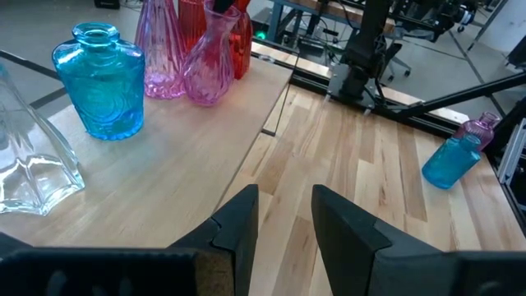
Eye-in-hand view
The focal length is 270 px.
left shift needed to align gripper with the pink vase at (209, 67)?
yes
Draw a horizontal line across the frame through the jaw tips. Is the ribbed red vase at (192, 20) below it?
no
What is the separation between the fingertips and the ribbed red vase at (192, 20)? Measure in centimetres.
around 33.9 centimetres
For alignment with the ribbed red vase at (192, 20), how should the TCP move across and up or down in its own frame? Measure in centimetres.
left: 11.0 centimetres and up: 9.8 centimetres
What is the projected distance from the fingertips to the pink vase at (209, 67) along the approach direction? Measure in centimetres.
around 20.4 centimetres
